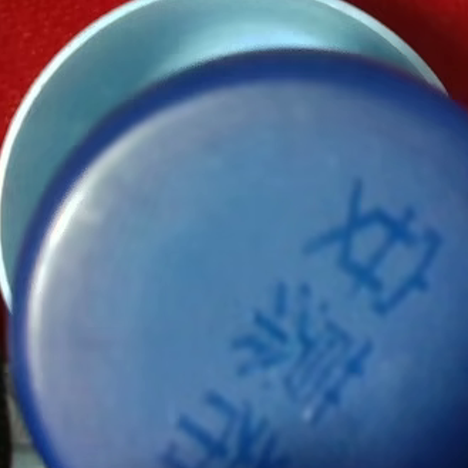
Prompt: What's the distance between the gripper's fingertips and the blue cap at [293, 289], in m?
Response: Roughly 0.056 metres.

